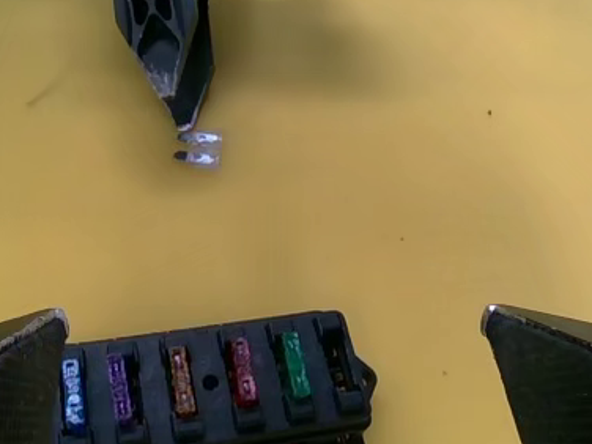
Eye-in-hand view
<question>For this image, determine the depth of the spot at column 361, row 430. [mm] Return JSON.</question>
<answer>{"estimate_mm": 180}</answer>
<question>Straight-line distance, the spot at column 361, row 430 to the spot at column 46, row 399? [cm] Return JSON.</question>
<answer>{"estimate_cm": 11.4}</answer>
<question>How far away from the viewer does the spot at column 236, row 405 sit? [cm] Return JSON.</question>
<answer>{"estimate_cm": 17.1}</answer>
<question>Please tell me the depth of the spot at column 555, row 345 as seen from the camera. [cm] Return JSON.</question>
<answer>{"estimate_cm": 8.7}</answer>
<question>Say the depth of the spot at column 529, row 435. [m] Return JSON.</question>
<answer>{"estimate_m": 0.095}</answer>
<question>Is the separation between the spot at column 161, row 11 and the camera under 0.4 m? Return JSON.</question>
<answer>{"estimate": true}</answer>
